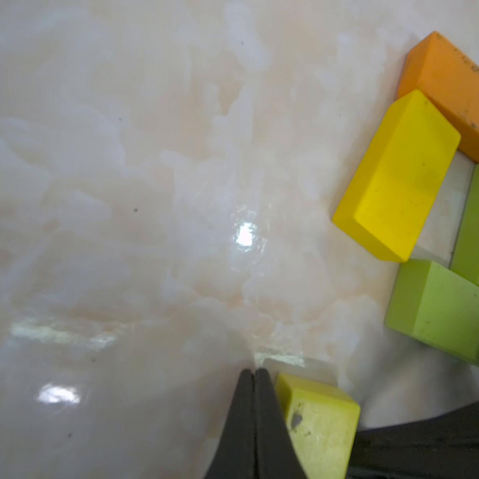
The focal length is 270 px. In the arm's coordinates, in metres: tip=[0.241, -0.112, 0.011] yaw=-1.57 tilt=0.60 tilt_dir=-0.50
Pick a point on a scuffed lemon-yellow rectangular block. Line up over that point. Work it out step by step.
Scuffed lemon-yellow rectangular block: at (317, 422)
Spot straight below the gripper: (253, 381)
Offset right in the picture ≈ 0.016 m
Offset up in the picture ≈ -0.007 m
Picture right, in the arm's axes = (cos(yaw), sin(yaw)) = (cos(-1.57), sin(-1.57)) = (0.001, -1.000)
Picture up, in the arm's axes = (-sin(yaw), cos(yaw)) = (1.000, 0.001)
Move = offset right × picture right + offset up × picture up = 0.016 × (0.001, -1.000) + (-0.007) × (1.000, 0.001) = (-0.007, -0.016) m
Goal = tip + move = (0.241, -0.112) + (-0.007, -0.016) = (0.234, -0.128) m
Distance to move = √((-0.007)² + (-0.016)²) = 0.017 m
Lined up before moving (within 0.02 m)? 0.017 < 0.02, so yes
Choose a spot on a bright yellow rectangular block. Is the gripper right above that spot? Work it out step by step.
Bright yellow rectangular block: at (394, 178)
Spot straight below the gripper: (253, 381)
Offset right in the picture ≈ 0.052 m
Offset up in the picture ≈ 0.070 m
Picture right, in the arm's axes = (cos(yaw), sin(yaw)) = (cos(-1.57), sin(-1.57)) = (0.001, -1.000)
Picture up, in the arm's axes = (-sin(yaw), cos(yaw)) = (1.000, 0.001)
Move = offset right × picture right + offset up × picture up = 0.052 × (0.001, -1.000) + 0.070 × (1.000, 0.001) = (0.070, -0.052) m
Goal = tip + move = (0.241, -0.112) + (0.070, -0.052) = (0.311, -0.164) m
Distance to move = √(0.070² + (-0.052)²) = 0.087 m
Lined up (within 0.02 m)? 0.087 ≥ 0.02, so no
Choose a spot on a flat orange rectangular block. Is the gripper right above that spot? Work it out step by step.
Flat orange rectangular block: at (476, 103)
Spot straight below the gripper: (253, 381)
Offset right in the picture ≈ 0.100 m
Offset up in the picture ≈ 0.105 m
Picture right, in the arm's axes = (cos(yaw), sin(yaw)) = (cos(-1.57), sin(-1.57)) = (0.001, -1.000)
Picture up, in the arm's axes = (-sin(yaw), cos(yaw)) = (1.000, 0.001)
Move = offset right × picture right + offset up × picture up = 0.100 × (0.001, -1.000) + 0.105 × (1.000, 0.001) = (0.105, -0.100) m
Goal = tip + move = (0.241, -0.112) + (0.105, -0.100) = (0.346, -0.212) m
Distance to move = √(0.105² + (-0.100)²) = 0.145 m
Lined up (within 0.02 m)? 0.145 ≥ 0.02, so no
